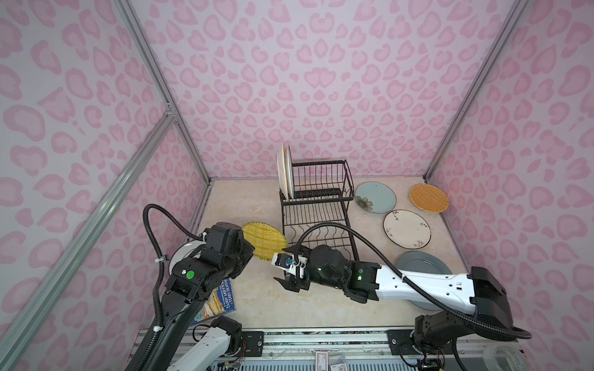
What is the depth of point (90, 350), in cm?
61.3
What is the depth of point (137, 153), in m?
0.758
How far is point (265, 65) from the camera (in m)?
0.852
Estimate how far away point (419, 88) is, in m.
0.915
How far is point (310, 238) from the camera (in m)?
0.980
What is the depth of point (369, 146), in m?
1.126
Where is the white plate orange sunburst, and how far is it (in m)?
(290, 182), 0.917 m
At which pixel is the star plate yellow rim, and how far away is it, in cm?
(281, 159), 72.5 cm
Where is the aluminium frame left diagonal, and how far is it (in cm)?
(77, 249), 53.6 cm
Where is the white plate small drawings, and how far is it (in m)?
(405, 228), 1.024 m
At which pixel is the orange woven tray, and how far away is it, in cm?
(429, 198), 112.7 cm
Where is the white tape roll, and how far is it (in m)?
(518, 363), 0.693 m
